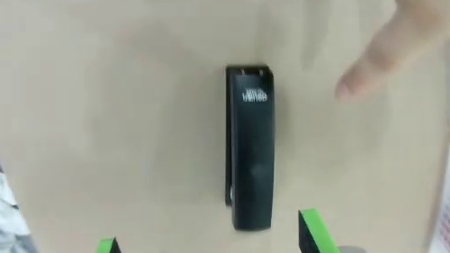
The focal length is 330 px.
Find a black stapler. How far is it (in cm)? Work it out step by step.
Pixel: (249, 158)
Edges: (249, 230), (250, 66)
Size in the image = √((250 - 249)² + (230 - 66)²) = 164 px
Real size ≈ 11.5 cm
Depth = focal length × real size / size in the image = 330 × 11.5 / 164 = 23.1 cm
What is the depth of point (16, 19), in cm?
22.1
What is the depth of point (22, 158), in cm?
26.4
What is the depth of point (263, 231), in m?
0.296
